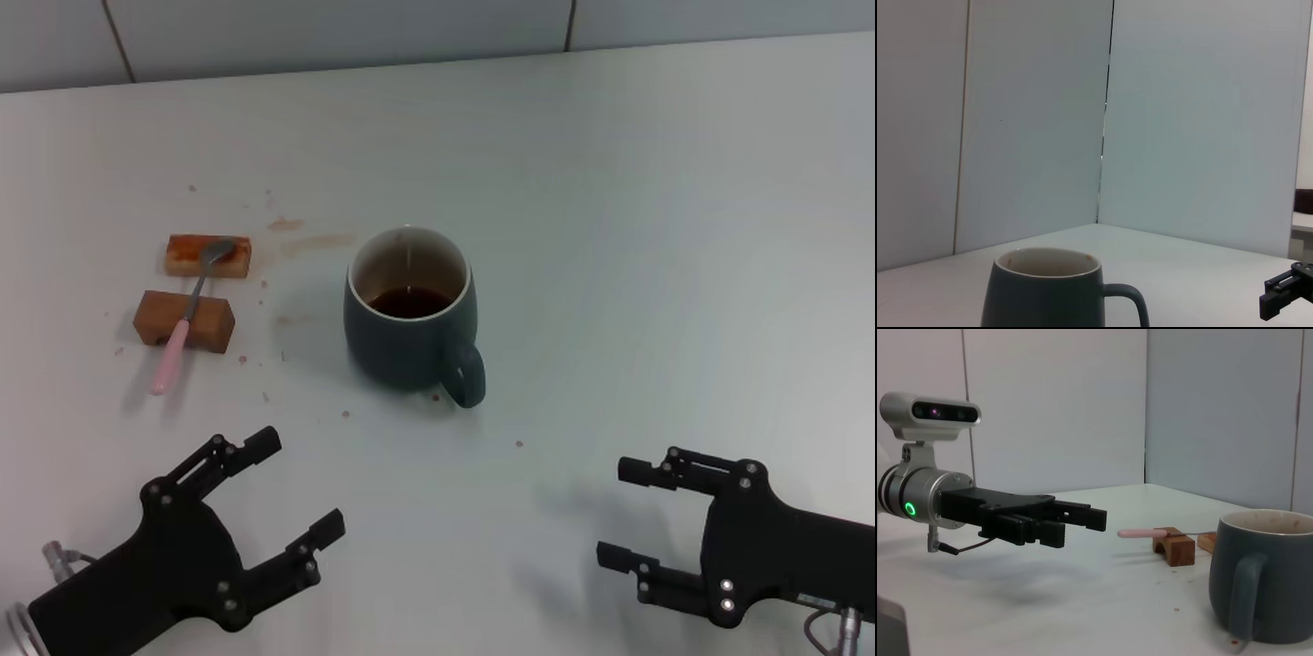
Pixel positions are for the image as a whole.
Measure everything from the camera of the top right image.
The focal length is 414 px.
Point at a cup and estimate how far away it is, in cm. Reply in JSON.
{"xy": [1048, 288], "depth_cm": 25.9}
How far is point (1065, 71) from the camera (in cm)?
81.5
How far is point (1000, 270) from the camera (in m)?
0.268
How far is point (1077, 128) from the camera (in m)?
0.870
